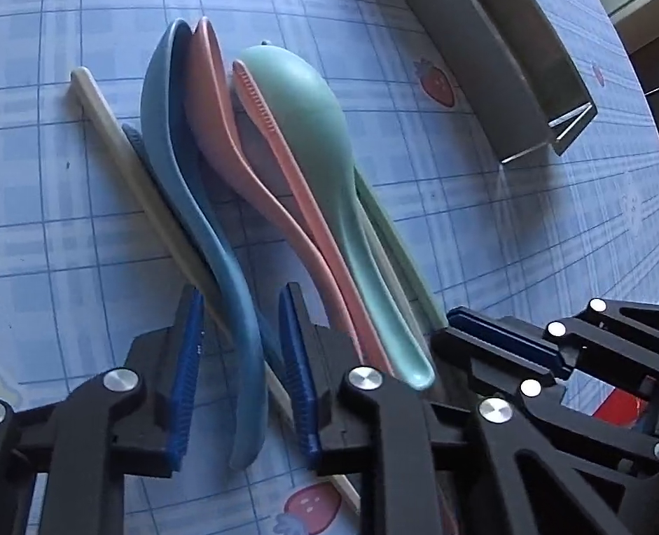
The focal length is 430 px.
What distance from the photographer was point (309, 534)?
0.150 meters

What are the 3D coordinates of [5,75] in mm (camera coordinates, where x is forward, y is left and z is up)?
(109, 112, 65)

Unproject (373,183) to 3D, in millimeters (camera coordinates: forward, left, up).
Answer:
(183, -19, 35)

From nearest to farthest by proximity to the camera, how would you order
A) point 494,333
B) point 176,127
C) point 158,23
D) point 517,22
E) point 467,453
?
point 467,453
point 176,127
point 158,23
point 494,333
point 517,22

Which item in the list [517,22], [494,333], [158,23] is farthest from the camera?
[517,22]

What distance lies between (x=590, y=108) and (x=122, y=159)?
0.278 metres

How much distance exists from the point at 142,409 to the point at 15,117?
0.364 ft

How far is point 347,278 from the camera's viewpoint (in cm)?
14.9

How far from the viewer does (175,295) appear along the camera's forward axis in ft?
0.444

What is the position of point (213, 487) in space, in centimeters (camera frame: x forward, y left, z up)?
(13.4, 3.6, -7.9)

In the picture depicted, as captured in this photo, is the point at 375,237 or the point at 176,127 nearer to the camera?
the point at 176,127

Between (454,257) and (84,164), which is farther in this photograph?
(454,257)

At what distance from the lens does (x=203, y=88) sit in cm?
11.9

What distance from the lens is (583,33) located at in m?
0.377

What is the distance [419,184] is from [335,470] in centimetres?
14.9

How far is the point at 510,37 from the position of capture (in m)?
0.256

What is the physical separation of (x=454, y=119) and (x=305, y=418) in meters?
0.188

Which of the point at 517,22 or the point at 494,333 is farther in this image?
the point at 517,22

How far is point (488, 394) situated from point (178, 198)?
135 mm

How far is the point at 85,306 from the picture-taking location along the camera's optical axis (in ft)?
0.393

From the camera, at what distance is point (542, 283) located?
24.0 cm

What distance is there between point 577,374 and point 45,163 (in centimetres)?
31.8

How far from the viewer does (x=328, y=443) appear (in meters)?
0.072
